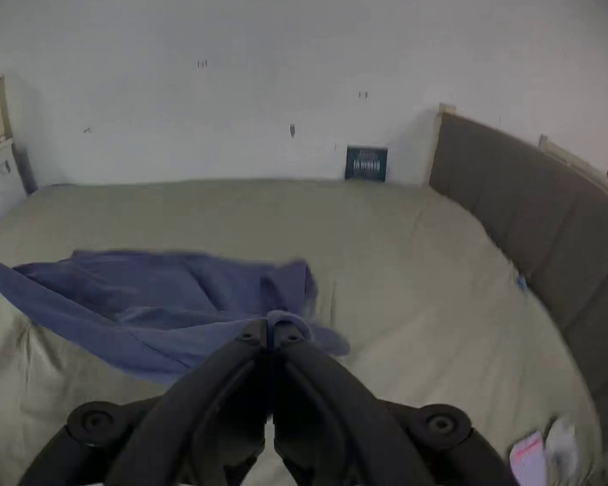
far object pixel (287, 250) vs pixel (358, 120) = Pixel (358, 120).
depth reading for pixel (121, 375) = 27.2 cm.
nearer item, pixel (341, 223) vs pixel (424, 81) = Pixel (341, 223).
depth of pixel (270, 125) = 85.0 cm.
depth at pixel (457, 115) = 70.7 cm.
